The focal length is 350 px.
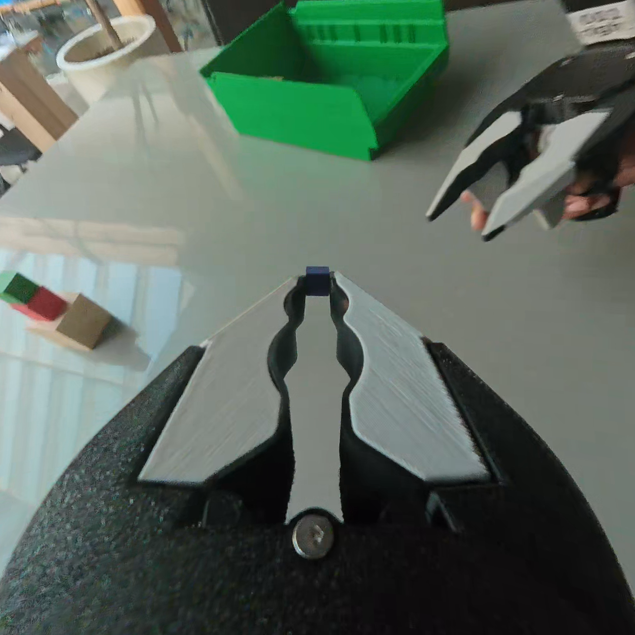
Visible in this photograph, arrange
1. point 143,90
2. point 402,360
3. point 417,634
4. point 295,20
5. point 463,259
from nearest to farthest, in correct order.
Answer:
point 417,634
point 402,360
point 463,259
point 295,20
point 143,90

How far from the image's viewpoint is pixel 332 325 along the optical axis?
356mm

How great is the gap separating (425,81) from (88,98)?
7.057 ft

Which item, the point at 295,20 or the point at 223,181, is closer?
the point at 223,181

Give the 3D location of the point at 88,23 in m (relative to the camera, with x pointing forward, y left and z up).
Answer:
(3.766, 2.447, 3.156)

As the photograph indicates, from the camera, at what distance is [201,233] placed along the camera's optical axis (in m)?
0.48

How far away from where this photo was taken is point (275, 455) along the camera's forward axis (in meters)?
0.07

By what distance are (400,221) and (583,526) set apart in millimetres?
380

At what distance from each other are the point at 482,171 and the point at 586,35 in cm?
10.7

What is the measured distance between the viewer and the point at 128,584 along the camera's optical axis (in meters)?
0.05

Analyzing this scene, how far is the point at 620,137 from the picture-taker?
0.21 m

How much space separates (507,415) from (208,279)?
403 mm

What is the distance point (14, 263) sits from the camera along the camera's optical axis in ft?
1.82

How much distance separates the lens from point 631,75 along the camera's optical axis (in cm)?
21.1

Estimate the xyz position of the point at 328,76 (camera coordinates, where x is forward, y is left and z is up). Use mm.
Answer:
(617, -20, 428)

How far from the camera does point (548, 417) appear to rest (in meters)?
0.27

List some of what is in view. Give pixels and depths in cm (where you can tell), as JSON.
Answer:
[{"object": "small blue cube", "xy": [316, 281], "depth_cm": 14.4}, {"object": "green bin", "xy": [331, 78]}, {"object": "table", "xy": [493, 349], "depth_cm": 30.2}]
